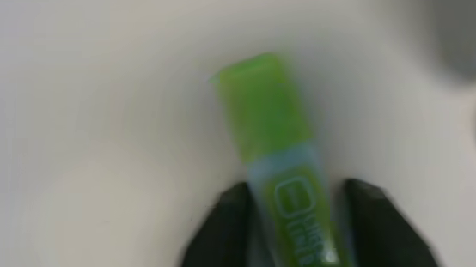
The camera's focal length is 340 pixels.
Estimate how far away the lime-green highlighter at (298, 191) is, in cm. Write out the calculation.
Physical size ≈ 2.1 cm
Edges: (258, 205), (325, 183)
Size in pixels = sqrt((325 - 258)^2 + (205 - 183)^2) = 71 px
Distance = focal length * physical size / size in pixels = 340 * 2.1 / 71 = 10.1 cm
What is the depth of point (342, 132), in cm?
11.3
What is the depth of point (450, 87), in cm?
11.1
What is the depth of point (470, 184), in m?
0.11
